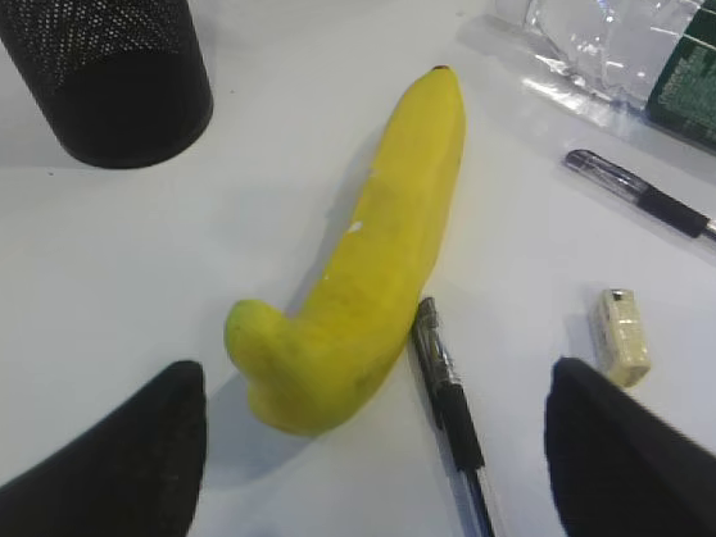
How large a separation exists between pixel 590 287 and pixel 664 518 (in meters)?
0.204

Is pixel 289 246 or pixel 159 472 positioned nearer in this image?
pixel 159 472

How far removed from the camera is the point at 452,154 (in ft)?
0.885

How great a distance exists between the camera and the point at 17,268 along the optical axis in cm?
27.5

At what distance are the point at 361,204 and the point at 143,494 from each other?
0.178m

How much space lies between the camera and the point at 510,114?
1.065ft

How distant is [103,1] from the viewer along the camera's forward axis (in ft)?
0.762

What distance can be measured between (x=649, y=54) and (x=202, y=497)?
0.898 feet

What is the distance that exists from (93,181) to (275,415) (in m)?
0.178

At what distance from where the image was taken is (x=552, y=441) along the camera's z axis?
0.116m

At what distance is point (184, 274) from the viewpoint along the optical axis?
0.274 m

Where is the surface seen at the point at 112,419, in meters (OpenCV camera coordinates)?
(-0.037, 0.022, 0.096)

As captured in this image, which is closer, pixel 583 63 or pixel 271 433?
pixel 271 433

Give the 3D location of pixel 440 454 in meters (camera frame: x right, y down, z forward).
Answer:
(0.030, 0.068, 0.234)

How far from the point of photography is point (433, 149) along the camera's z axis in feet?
0.864

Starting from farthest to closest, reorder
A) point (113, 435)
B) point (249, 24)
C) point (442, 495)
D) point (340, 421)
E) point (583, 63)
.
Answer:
point (249, 24)
point (583, 63)
point (442, 495)
point (340, 421)
point (113, 435)

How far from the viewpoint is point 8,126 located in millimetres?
319

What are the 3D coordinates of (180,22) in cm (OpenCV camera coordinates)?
(-7.7, -10.7, 27.1)

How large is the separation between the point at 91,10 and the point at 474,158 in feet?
0.586

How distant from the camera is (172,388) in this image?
0.344ft

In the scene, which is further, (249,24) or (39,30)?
(249,24)

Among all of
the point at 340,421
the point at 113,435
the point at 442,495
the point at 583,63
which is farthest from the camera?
the point at 583,63

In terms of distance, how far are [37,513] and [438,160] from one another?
0.215 meters
